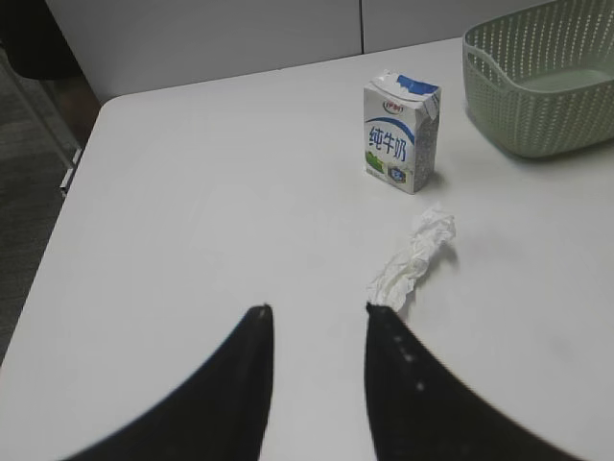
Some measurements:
So how far away from us is pixel (118, 117) in this picture? Round it.

Depth: 65cm.

What's the depth to pixel (535, 374)? Round it.

The camera is 33cm from pixel (535, 374).

Judging from the image, how far is pixel (535, 374) from pixel (118, 117)? Round it.

It's about 58cm.

Is pixel (513, 116) or pixel (346, 384) the nearer one?

Going with pixel (346, 384).

